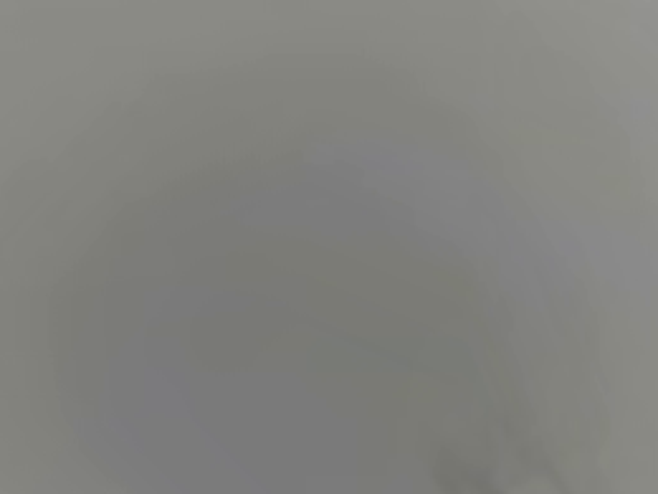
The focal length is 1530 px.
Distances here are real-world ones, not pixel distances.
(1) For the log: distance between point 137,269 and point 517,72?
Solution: About 15.3cm apart.
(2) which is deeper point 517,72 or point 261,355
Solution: Point 517,72 sits farther back.
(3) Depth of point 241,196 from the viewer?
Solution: Point 241,196 sits about 49.7cm away.
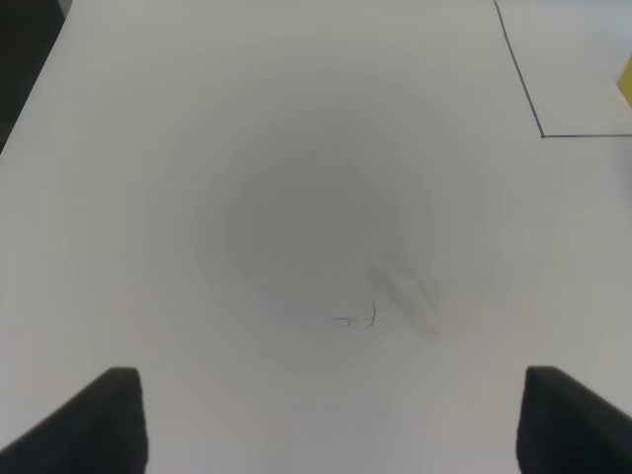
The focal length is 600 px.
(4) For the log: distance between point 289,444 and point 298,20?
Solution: About 43.5cm apart.
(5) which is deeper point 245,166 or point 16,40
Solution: Point 16,40 sits farther back.
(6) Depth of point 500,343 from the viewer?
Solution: Point 500,343 sits about 39.3cm away.
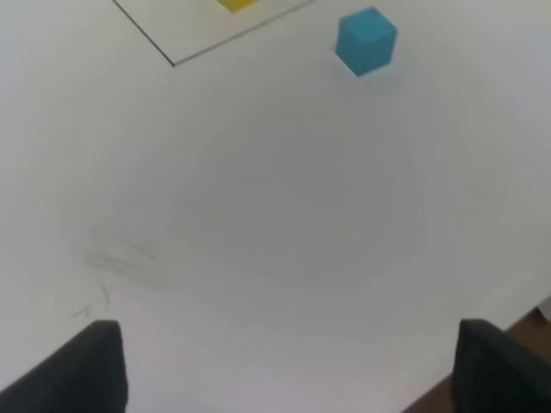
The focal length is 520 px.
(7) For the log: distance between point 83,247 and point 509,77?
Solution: About 39.9cm apart.
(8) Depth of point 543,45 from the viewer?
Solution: Point 543,45 sits about 50.4cm away.
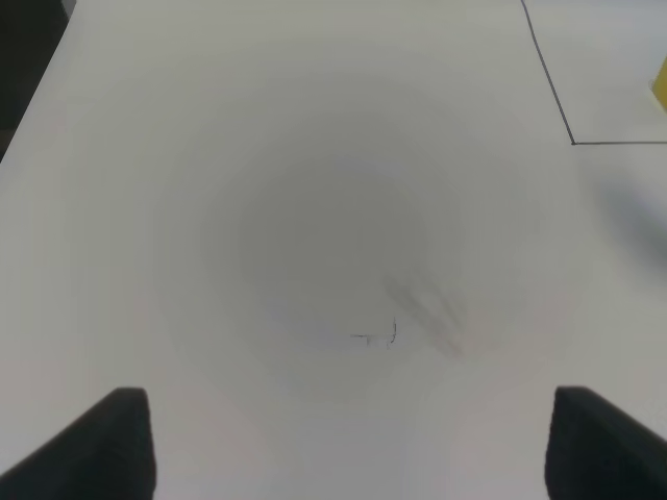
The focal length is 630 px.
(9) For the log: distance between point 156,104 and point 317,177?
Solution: About 16.5cm apart.
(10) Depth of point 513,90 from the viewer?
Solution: Point 513,90 sits about 55.3cm away.
